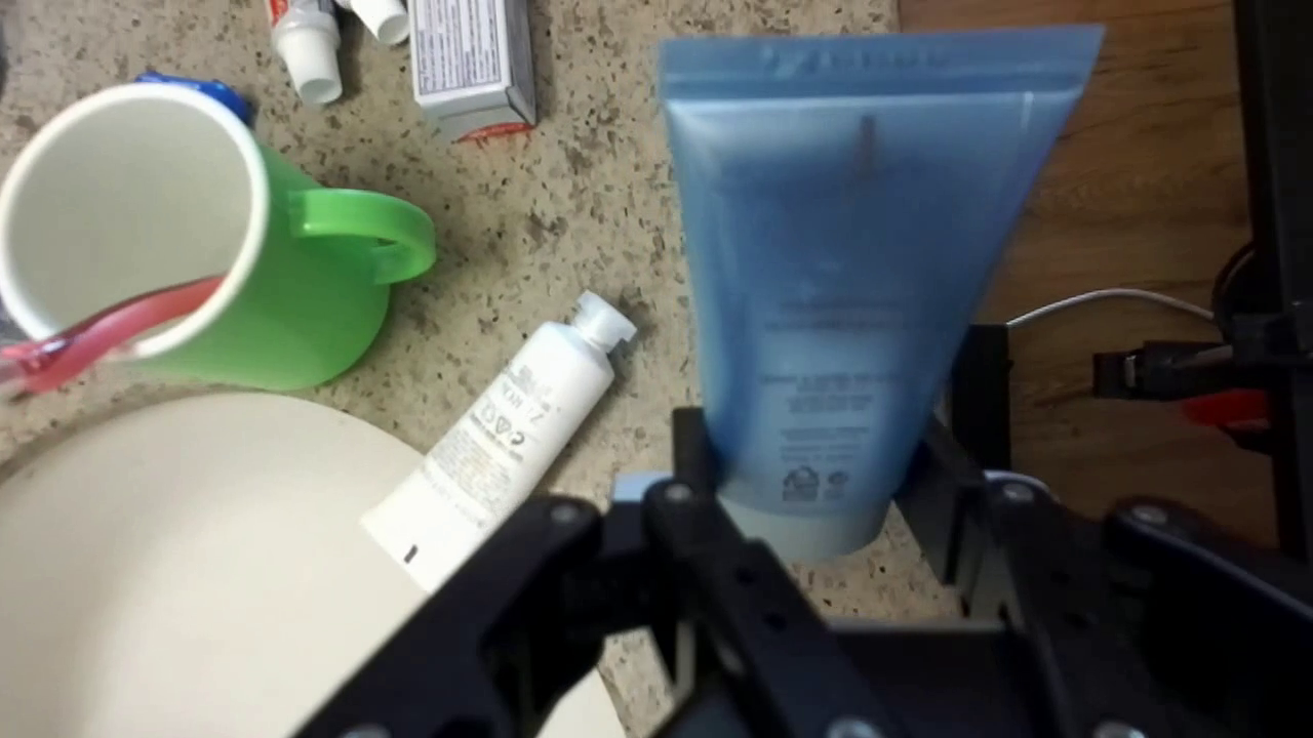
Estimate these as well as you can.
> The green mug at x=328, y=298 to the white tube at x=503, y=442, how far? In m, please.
0.070
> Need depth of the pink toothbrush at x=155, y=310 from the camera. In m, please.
0.197
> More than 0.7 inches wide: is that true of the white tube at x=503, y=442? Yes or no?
yes
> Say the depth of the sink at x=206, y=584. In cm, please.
27.9
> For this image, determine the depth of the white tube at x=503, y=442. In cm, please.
24.3
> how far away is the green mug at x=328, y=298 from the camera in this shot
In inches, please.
9.2
